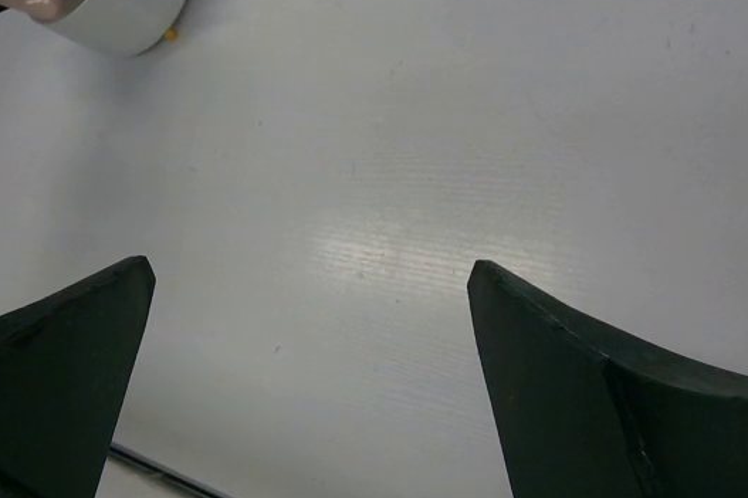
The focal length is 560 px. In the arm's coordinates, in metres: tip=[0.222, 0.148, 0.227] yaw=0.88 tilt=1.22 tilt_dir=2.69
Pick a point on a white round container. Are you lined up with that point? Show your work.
White round container: at (119, 13)
Going straight down, the gripper lands at: (519, 321)
Offset right in the picture ~ -0.292 m
Offset up in the picture ~ 0.263 m
Picture right, in the arm's axes = (cos(yaw), sin(yaw)) = (cos(0.88), sin(0.88)) = (0.637, 0.771)
Picture up, in the arm's axes = (-sin(yaw), cos(yaw)) = (-0.771, 0.637)
Move = offset right * picture right + offset up * picture up = -0.292 * (0.637, 0.771) + 0.263 * (-0.771, 0.637) = (-0.389, -0.058) m
Target = tip + move = (0.222, 0.148) + (-0.389, -0.058) = (-0.167, 0.090) m
Distance to move = sqrt((-0.389)**2 + (-0.058)**2) = 0.393 m
Lined up (within 0.02 m)? 0.393 >= 0.02, so no
